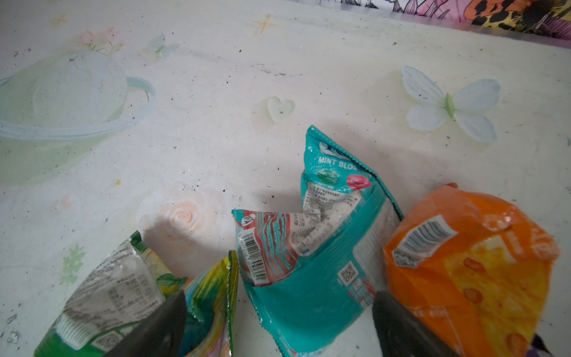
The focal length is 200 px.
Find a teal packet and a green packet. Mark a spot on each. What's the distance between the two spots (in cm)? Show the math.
Teal packet: at (312, 265), depth ≈ 12.3 cm
Green packet: at (131, 283), depth ≈ 14.4 cm
Difference across the image ≈ 12.8 cm
Depth difference = 14.4 − 12.3 = 2.1 cm
Straight-line distance = √(difference across the image² + depth difference²) = √(12.8² + 2.1²) = 13.0 cm
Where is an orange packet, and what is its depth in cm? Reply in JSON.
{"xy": [470, 257], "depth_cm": 12.3}
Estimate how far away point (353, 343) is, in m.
0.161
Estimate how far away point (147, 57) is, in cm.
27.6
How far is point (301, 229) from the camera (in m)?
0.125
